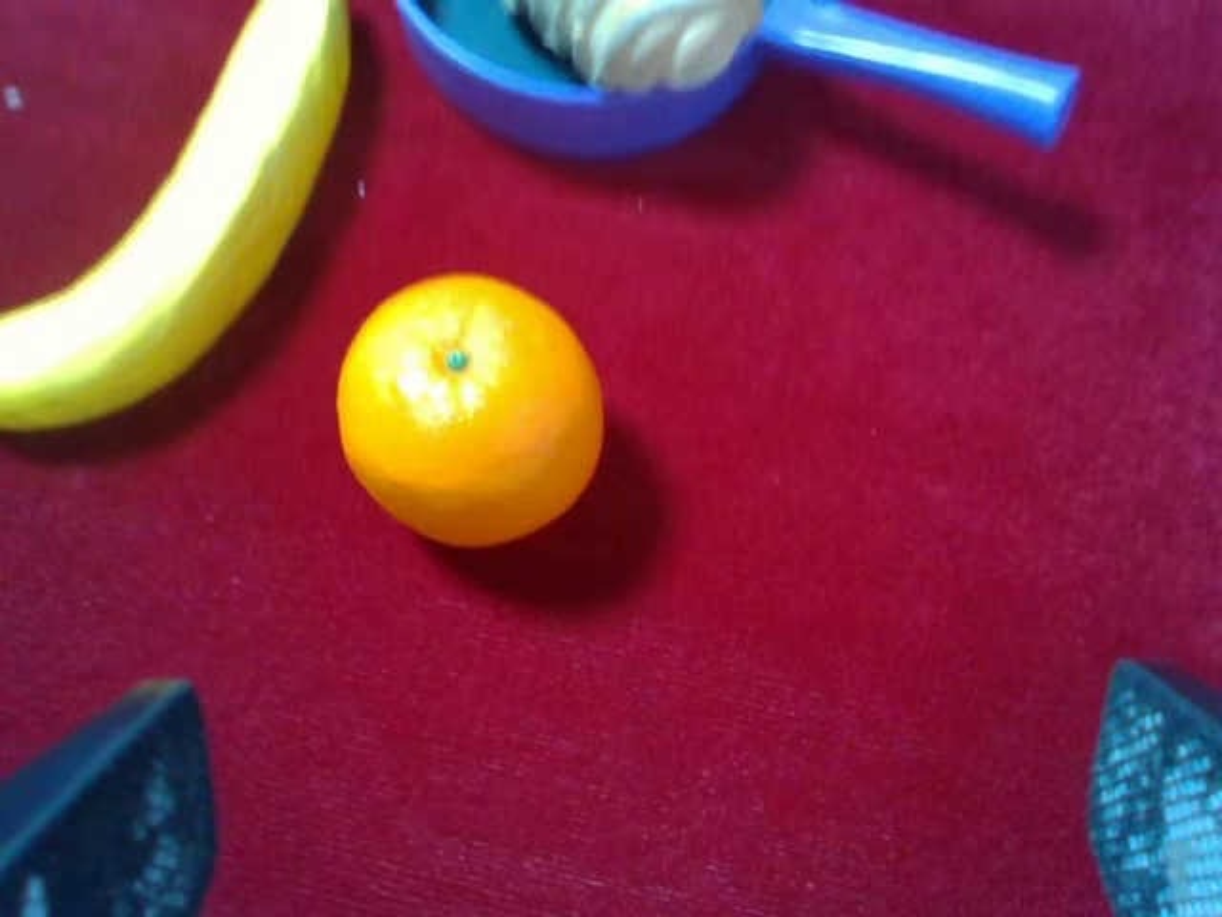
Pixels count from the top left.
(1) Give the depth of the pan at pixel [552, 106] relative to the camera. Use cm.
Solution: 37.7 centimeters from the camera.
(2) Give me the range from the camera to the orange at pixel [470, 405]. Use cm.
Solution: The orange at pixel [470, 405] sits about 30.5 centimeters away.
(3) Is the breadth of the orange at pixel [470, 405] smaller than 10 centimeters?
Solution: Yes
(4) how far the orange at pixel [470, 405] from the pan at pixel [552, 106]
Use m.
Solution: Somewhere around 0.125 meters.
